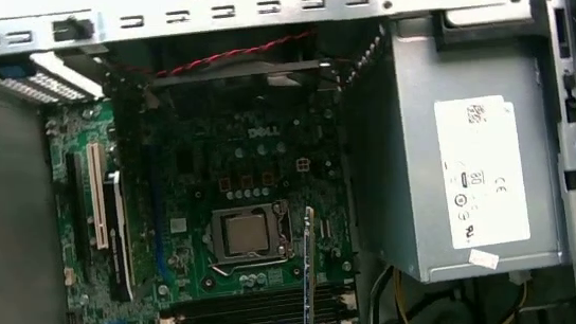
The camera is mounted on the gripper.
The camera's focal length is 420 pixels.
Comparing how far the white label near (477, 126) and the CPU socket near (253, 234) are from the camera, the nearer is the white label.
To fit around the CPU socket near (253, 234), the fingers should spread 47 millimeters.
